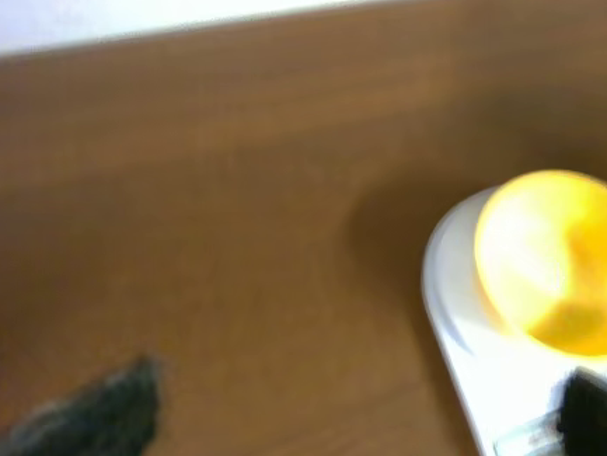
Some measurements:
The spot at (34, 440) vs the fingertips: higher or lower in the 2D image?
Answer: lower
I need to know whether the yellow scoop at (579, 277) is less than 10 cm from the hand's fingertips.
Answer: no
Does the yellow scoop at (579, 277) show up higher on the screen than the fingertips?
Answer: yes
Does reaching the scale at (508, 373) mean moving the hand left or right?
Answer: right
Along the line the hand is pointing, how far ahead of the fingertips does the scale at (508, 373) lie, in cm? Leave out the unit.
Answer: 15.0
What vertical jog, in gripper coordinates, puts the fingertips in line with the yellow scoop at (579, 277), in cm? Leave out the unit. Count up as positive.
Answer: -9.6
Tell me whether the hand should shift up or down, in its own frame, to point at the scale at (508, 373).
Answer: down
